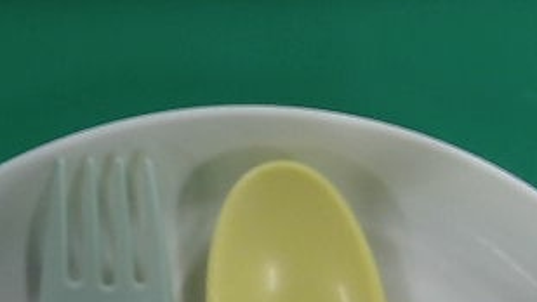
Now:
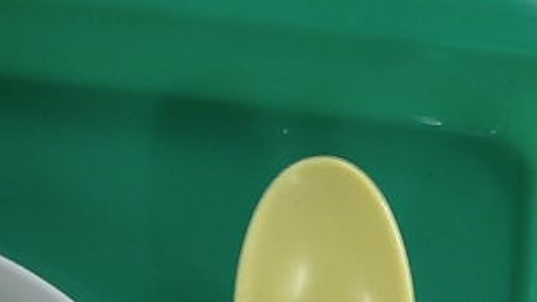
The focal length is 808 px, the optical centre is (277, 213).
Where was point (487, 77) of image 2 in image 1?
out of view
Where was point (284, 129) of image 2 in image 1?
out of view
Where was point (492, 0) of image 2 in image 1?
out of view
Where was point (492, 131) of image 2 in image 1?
out of view
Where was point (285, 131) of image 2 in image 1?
out of view
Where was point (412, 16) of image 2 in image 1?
out of view
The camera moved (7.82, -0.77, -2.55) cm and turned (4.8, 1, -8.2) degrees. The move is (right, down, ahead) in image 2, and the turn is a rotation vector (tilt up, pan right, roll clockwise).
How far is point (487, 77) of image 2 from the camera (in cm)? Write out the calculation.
In image 1: out of view, so can't triangulate
Estimated depth ~ 17.9 cm
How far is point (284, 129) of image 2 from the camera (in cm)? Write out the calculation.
In image 1: out of view, so can't triangulate
Estimated depth ~ 19.6 cm
